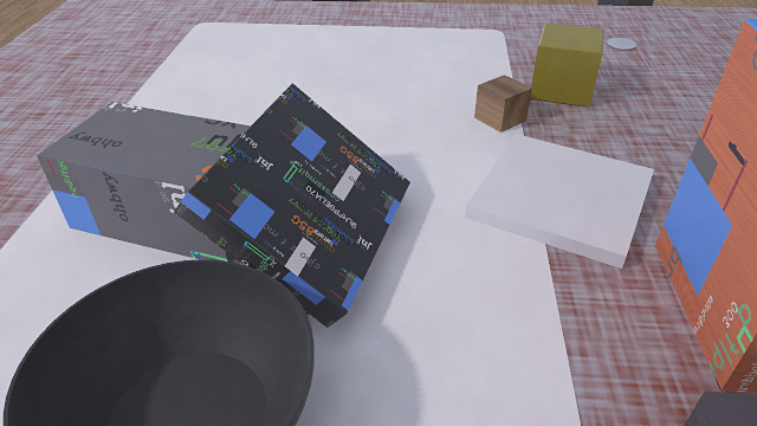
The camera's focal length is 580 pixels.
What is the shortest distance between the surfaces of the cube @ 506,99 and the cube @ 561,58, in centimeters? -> 3
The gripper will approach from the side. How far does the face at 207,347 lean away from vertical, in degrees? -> 50
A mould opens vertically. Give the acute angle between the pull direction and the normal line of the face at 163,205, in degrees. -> 90
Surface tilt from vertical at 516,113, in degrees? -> 0
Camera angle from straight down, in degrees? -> 51
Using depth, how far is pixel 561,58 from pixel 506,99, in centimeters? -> 6
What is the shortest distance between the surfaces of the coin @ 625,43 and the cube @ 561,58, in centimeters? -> 7
